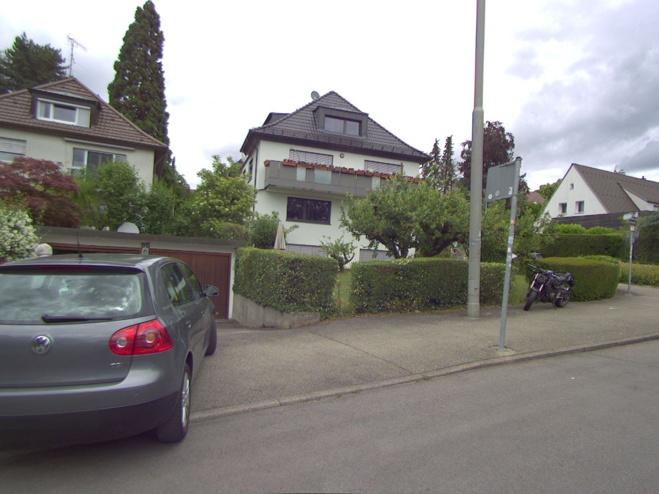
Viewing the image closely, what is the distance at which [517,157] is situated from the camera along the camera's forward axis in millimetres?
6633

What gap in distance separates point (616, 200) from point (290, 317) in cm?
5091

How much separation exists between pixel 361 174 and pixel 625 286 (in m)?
13.9

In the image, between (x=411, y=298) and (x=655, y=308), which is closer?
(x=411, y=298)

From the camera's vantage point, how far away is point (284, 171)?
22.9 meters

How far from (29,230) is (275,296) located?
6125 millimetres

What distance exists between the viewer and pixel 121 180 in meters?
16.5

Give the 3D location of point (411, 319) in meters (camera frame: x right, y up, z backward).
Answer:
(1.66, -1.42, -8.30)

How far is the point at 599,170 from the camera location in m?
50.1

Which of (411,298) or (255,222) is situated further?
(255,222)

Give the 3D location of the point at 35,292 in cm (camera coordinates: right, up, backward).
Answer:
(-220, -33, -295)

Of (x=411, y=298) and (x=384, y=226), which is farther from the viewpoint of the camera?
(x=384, y=226)

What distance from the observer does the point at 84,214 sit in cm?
1552

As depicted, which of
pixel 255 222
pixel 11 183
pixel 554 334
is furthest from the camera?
pixel 255 222

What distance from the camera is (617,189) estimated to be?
48.6m

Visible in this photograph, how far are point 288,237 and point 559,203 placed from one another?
1556 inches

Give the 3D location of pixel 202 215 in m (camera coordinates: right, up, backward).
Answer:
(-5.79, 1.40, -18.19)

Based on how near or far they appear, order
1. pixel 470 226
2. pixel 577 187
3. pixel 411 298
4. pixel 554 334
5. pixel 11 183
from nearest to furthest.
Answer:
1. pixel 554 334
2. pixel 470 226
3. pixel 411 298
4. pixel 11 183
5. pixel 577 187

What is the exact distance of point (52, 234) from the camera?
1081 cm

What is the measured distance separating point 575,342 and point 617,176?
55.1 meters

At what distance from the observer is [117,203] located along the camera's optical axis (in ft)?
53.8

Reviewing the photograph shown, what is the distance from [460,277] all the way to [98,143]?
2169 centimetres

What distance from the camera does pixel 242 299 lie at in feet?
37.9
